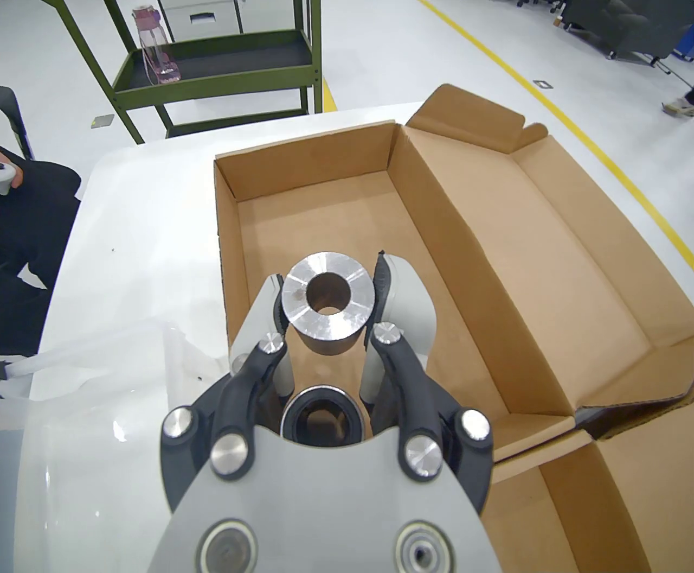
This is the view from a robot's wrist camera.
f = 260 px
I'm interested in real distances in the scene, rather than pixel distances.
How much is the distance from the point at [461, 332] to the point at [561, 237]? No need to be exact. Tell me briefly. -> approx 172 mm
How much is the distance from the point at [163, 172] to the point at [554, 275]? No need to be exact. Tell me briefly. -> approx 484 mm
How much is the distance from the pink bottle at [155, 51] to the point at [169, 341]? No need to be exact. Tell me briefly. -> approx 1054 mm
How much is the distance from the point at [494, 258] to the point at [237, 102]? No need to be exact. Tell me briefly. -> approx 1704 mm
